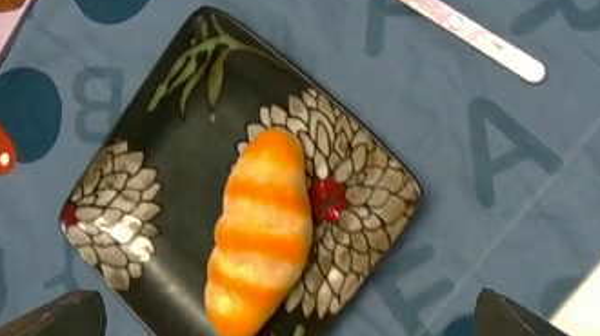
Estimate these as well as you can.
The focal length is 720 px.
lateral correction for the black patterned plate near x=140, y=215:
left
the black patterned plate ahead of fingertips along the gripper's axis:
0.230 m
